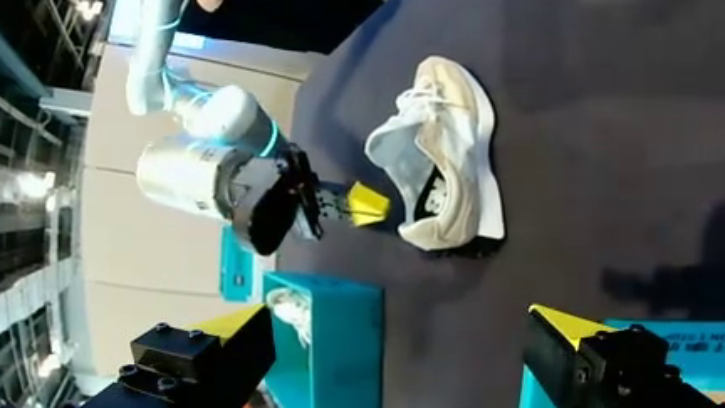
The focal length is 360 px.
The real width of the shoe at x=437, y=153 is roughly 15.4 centimetres.
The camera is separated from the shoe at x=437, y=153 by 40.2 centimetres.
